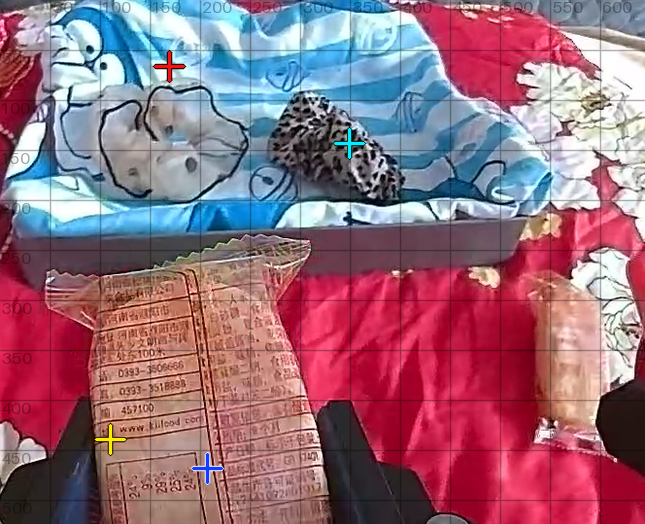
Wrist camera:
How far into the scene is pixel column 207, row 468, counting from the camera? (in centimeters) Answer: Pixel column 207, row 468 sits 9.3 cm from the camera.
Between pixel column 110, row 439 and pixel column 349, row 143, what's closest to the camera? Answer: Of pixel column 349, row 143 and pixel column 110, row 439, the one nearer the lens is pixel column 110, row 439.
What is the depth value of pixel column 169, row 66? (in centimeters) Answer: In camera coordinates, pixel column 169, row 66 has a depth of 45.3 cm.
